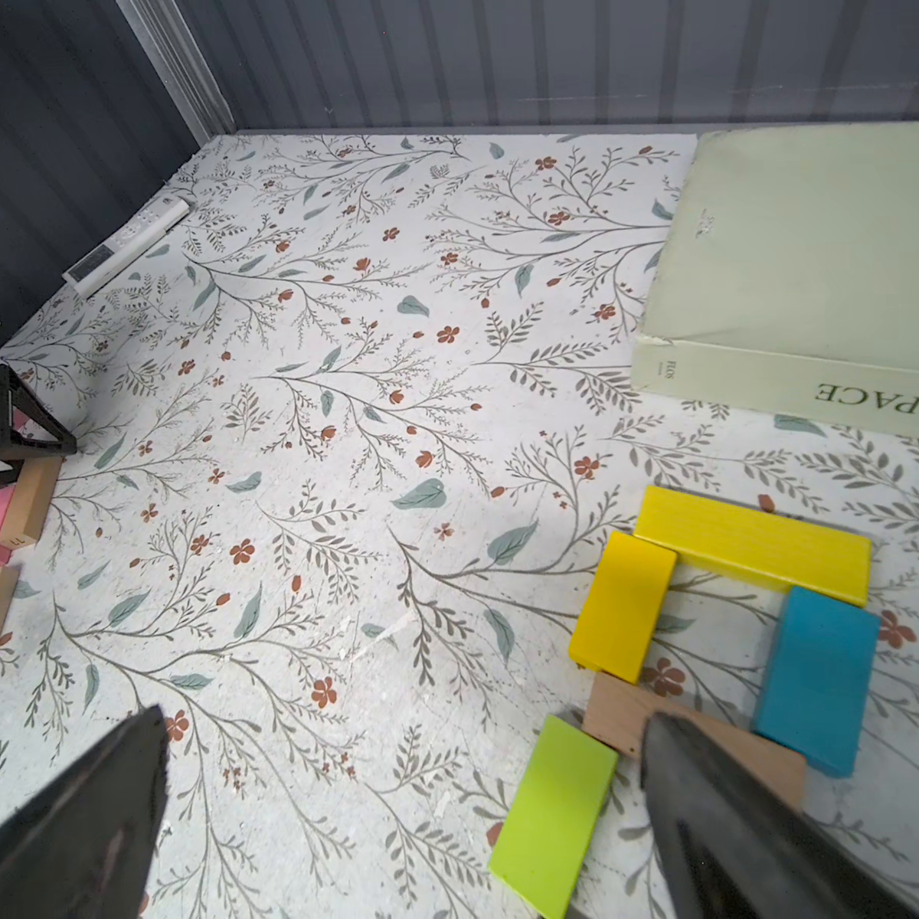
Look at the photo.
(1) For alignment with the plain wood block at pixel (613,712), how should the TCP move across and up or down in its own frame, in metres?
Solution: 0.083 metres to the right, 0.098 metres down
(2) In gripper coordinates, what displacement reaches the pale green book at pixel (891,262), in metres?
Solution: 0.236 metres to the right, 0.052 metres up, 0.206 metres forward
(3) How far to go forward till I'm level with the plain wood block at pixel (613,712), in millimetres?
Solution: 84 millimetres
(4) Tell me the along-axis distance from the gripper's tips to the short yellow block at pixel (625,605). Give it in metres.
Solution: 0.118 metres
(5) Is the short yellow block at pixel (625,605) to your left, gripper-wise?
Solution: nope
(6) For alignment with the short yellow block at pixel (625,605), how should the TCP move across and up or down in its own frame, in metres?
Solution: 0.096 metres to the right, 0.075 metres down
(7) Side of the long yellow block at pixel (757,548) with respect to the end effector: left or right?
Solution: right
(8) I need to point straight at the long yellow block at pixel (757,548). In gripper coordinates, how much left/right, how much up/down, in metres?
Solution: 0.154 metres to the right, 0.051 metres down
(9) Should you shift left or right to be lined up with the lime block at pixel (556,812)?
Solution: right
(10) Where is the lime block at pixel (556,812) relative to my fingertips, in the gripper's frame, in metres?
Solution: 0.056 metres to the right, 0.120 metres down, 0.059 metres forward
